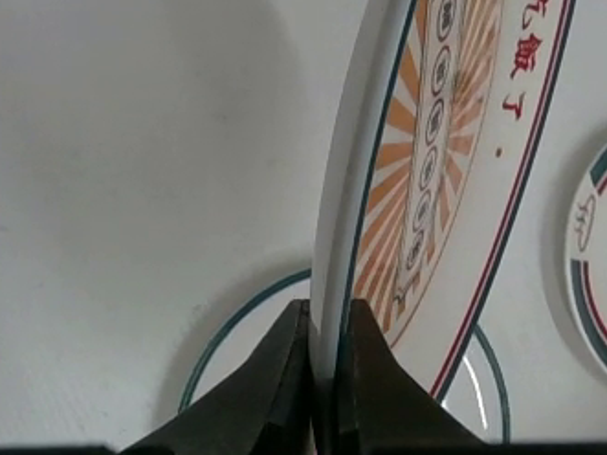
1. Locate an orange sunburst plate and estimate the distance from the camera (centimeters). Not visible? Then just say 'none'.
[474, 52], 17 centimeters
